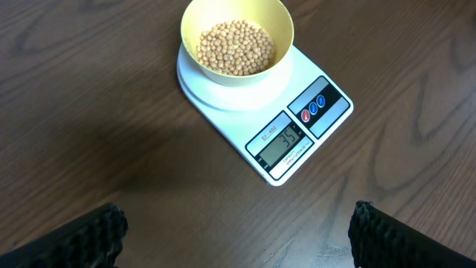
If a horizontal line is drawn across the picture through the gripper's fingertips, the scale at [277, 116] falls above it.
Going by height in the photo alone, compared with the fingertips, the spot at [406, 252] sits lower.
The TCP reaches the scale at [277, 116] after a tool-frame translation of 4.6 cm to the right, 3.7 cm down and 20.0 cm forward.
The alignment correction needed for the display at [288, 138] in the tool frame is 5.8 cm to the right and 5.9 cm down.
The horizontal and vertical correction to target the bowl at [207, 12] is 3.7 cm to the left and 7.6 cm up.
